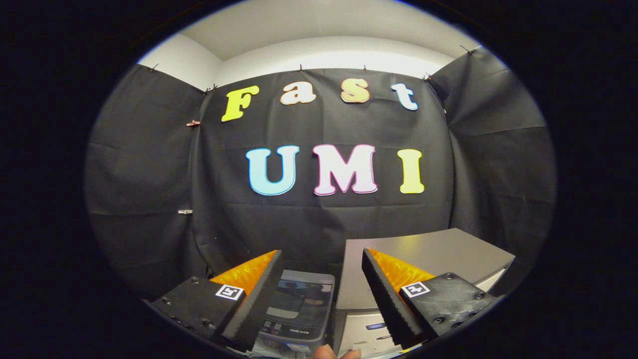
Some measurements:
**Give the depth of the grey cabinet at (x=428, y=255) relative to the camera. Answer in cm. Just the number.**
28.4

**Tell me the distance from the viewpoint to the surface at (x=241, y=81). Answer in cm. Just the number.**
93.5

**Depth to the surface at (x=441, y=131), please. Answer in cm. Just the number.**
81.7

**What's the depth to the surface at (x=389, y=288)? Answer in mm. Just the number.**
74

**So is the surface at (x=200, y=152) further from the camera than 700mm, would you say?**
Yes

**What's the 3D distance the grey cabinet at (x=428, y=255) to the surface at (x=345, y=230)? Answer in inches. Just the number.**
24.0

